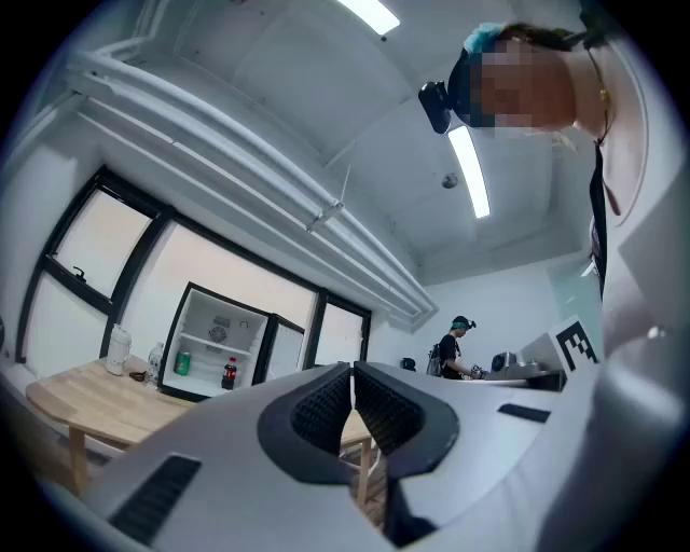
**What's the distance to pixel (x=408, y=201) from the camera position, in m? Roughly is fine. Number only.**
2.3

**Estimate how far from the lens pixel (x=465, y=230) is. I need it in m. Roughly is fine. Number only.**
2.5

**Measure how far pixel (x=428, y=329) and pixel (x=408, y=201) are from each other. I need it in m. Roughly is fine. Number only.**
2.1

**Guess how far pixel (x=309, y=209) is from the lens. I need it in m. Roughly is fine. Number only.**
1.1

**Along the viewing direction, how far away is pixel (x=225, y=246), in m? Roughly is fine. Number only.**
1.2

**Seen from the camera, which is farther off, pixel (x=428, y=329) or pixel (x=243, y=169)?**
pixel (x=428, y=329)

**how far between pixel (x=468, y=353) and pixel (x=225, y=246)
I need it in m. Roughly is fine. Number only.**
3.3

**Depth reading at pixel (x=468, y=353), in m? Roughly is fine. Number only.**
2.0

